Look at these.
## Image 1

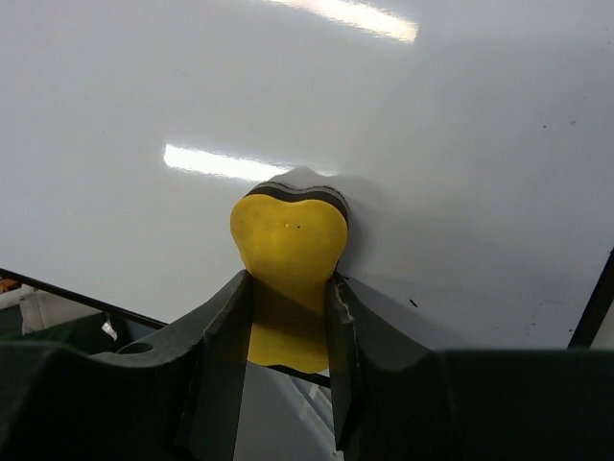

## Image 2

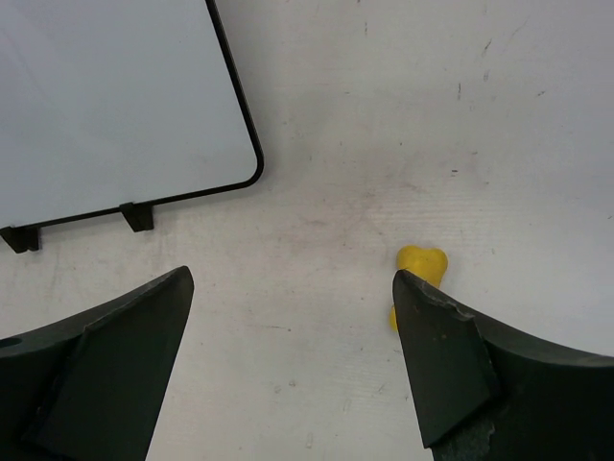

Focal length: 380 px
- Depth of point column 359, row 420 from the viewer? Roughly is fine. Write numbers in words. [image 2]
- Thirty-three centimetres
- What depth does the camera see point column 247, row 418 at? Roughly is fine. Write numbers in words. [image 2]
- Thirty-five centimetres
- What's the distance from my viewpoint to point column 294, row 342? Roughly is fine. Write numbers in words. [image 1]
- Fourteen centimetres
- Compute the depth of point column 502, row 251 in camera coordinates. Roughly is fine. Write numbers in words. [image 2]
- Thirty-one centimetres
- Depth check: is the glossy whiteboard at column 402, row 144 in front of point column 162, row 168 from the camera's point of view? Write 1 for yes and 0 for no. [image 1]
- 1
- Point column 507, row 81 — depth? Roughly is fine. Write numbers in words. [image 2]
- Thirty-two centimetres
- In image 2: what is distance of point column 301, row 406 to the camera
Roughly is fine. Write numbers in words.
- Thirty-four centimetres
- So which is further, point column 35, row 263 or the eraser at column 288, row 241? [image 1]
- Point column 35, row 263
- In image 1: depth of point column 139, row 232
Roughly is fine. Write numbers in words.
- Eighteen centimetres
